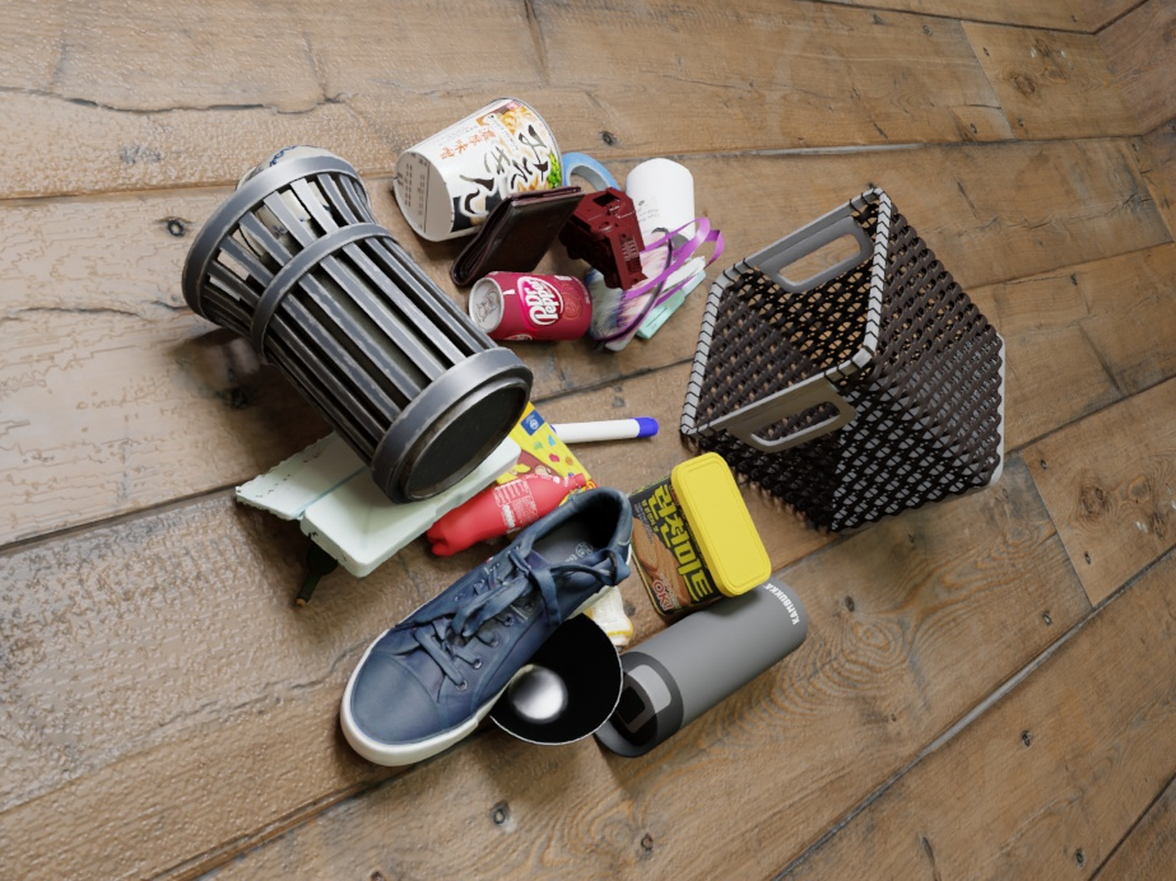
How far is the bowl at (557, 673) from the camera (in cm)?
96.7
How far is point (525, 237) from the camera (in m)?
1.089
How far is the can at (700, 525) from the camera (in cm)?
111.8
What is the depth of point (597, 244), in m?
1.117
